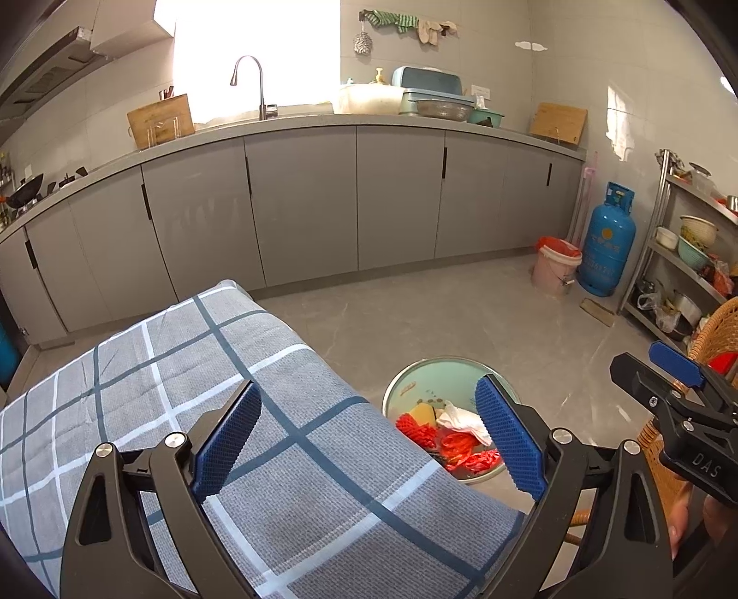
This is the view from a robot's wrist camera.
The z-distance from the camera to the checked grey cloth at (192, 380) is 28.5 centimetres.
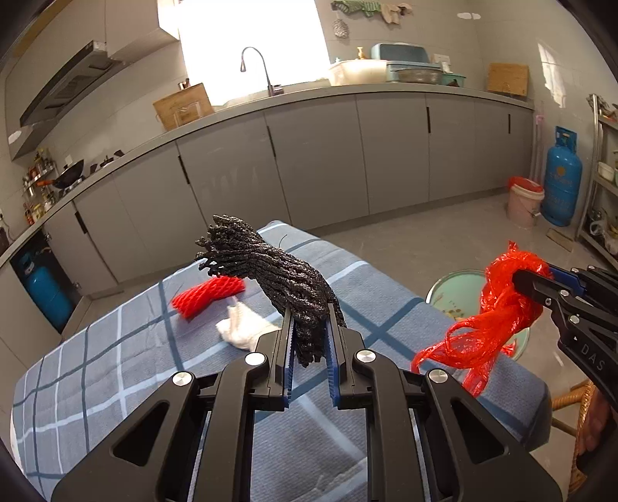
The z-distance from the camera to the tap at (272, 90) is 118.4 centimetres.
